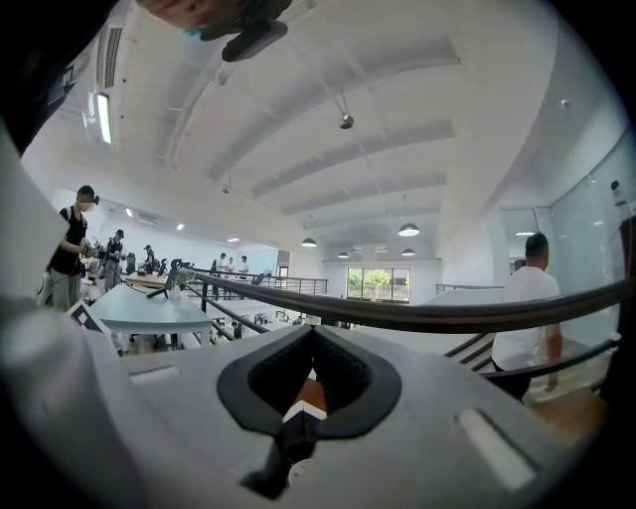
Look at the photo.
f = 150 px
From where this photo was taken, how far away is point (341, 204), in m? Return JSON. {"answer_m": 4.62}
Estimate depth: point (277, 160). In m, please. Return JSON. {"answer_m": 3.25}
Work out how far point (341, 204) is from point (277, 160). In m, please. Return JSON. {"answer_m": 2.31}
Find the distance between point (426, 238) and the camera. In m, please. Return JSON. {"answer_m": 5.13}
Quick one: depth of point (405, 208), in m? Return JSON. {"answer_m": 4.26}
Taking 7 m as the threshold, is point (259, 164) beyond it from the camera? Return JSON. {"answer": false}
